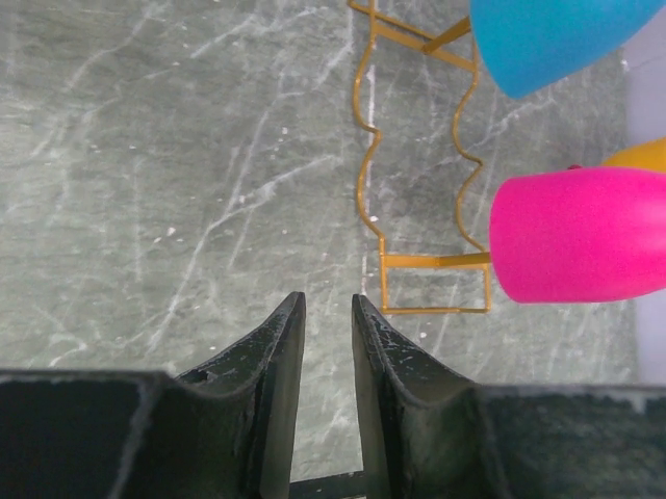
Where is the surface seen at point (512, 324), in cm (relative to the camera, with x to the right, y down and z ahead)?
(23.9, 9.6, 53.7)

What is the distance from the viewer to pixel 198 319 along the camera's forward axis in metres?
0.332

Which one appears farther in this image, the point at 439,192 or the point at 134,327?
the point at 439,192

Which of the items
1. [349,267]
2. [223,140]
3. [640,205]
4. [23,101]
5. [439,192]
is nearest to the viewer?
[640,205]

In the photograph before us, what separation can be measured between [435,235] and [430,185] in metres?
0.060

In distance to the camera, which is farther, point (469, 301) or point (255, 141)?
point (469, 301)

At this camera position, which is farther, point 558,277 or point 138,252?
point 138,252

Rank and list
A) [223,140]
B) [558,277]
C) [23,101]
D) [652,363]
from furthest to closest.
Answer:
1. [652,363]
2. [223,140]
3. [23,101]
4. [558,277]

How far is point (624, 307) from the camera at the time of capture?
0.699m

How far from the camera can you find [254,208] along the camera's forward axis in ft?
1.201

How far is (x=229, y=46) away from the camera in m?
0.368

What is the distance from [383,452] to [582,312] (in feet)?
2.203

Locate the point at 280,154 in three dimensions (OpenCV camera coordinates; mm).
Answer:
(-49, -93, 385)

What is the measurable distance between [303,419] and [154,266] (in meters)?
0.190

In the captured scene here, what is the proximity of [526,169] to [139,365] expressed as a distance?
0.550 m

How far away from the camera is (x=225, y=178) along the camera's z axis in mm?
355

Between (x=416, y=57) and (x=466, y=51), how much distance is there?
0.099m

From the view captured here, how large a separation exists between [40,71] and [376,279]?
1.090ft

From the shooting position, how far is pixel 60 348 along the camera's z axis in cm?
28.2

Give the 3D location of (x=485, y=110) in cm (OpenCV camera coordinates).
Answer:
(20.9, -19.3, 55.1)

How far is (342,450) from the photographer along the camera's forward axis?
0.390 m

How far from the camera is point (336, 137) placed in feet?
1.376

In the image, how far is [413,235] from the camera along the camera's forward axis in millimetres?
461
